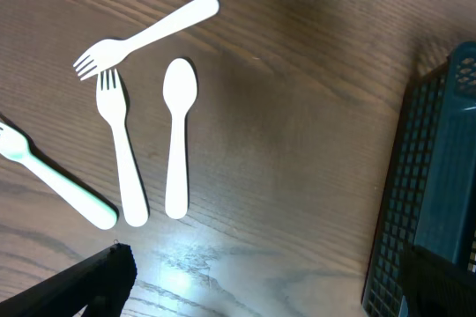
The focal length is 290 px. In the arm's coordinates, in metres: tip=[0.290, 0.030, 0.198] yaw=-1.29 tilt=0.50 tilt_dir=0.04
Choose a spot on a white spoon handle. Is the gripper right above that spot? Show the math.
White spoon handle: at (176, 180)
Spot straight below the gripper: (236, 196)
Offset right in the image ~ -0.062 m
Offset up in the image ~ 0.017 m
Image right, in the arm's axes = (cos(yaw), sin(yaw)) = (cos(-1.29), sin(-1.29)) = (0.277, -0.961)
Image up, in the arm's axes = (-sin(yaw), cos(yaw)) = (0.961, 0.277)
Move = offset right * image right + offset up * image up = -0.062 * (0.277, -0.961) + 0.017 * (0.961, 0.277) = (-0.001, 0.064) m
New position = tip + move = (0.290, 0.030) + (-0.001, 0.064) = (0.289, 0.094) m
Length of the move = sqrt((-0.001)**2 + 0.064**2) = 0.064 m
Lined up (within 0.02 m)? 0.064 >= 0.02, so no
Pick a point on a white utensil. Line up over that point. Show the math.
White utensil: at (2, 137)
Spot straight below the gripper: (236, 196)
Offset right in the image ~ -0.228 m
Offset up in the image ~ 0.057 m
Image right, in the arm's axes = (cos(yaw), sin(yaw)) = (cos(-1.29), sin(-1.29)) = (0.277, -0.961)
Image up, in the arm's axes = (-sin(yaw), cos(yaw)) = (0.961, 0.277)
Move = offset right * image right + offset up * image up = -0.228 * (0.277, -0.961) + 0.057 * (0.961, 0.277) = (-0.008, 0.235) m
New position = tip + move = (0.290, 0.030) + (-0.008, 0.235) = (0.282, 0.265) m
Length of the move = sqrt((-0.008)**2 + 0.235**2) = 0.235 m
Lined up to begin with (within 0.02 m)? 0.235 >= 0.02, so no
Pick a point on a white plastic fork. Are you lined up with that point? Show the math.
White plastic fork: at (109, 96)
Spot straight below the gripper: (236, 196)
Offset right in the image ~ -0.129 m
Offset up in the image ~ 0.101 m
Image right, in the arm's axes = (cos(yaw), sin(yaw)) = (cos(-1.29), sin(-1.29)) = (0.277, -0.961)
Image up, in the arm's axes = (-sin(yaw), cos(yaw)) = (0.961, 0.277)
Move = offset right * image right + offset up * image up = -0.129 * (0.277, -0.961) + 0.101 * (0.961, 0.277) = (0.061, 0.152) m
New position = tip + move = (0.290, 0.030) + (0.061, 0.152) = (0.351, 0.182) m
Length of the move = sqrt(0.061**2 + 0.152**2) = 0.164 m
Lined up (within 0.02 m)? 0.164 >= 0.02, so no
